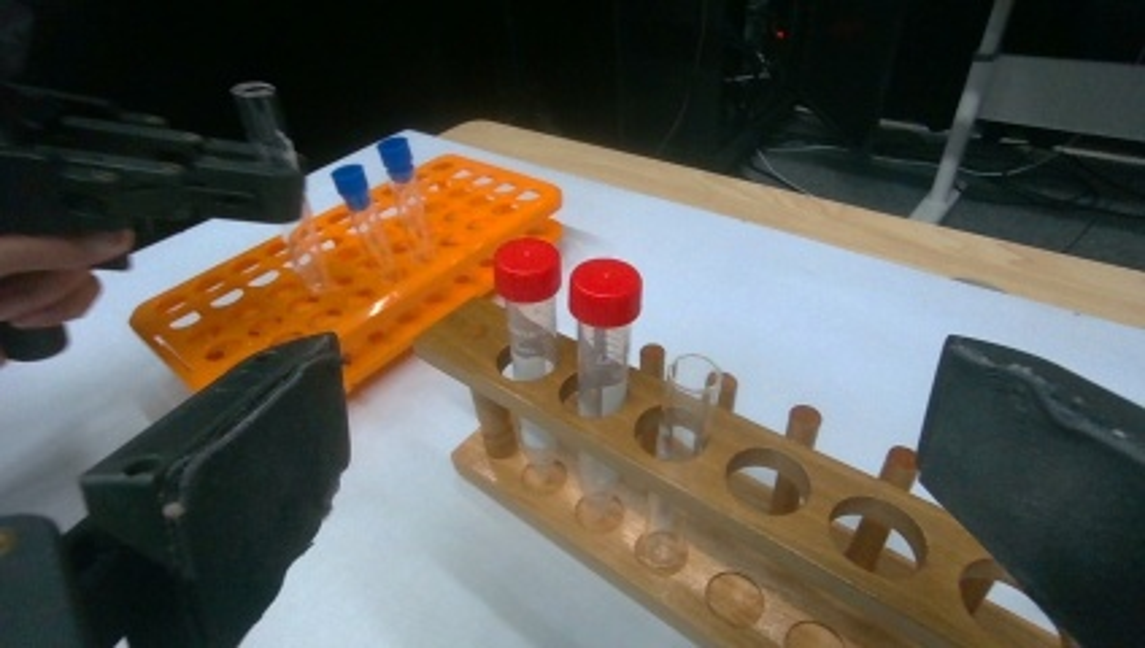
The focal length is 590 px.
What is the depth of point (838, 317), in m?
0.34
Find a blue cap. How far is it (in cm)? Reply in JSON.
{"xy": [352, 182], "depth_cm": 28.8}
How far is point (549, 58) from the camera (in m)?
1.59
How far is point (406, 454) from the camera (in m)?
0.29
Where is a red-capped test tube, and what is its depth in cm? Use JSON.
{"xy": [606, 284], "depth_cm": 16.3}
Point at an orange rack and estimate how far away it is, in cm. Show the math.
Location: (244, 306)
Endpoints: (183, 378), (557, 191)
Size in the image = sqrt((557 - 183)**2 + (378 - 191)**2) = 418 px
Real size ~ 23.8 cm
Distance from the camera = focal length * real size / size in the image = 590 * 23.8 / 418 = 33.6 cm
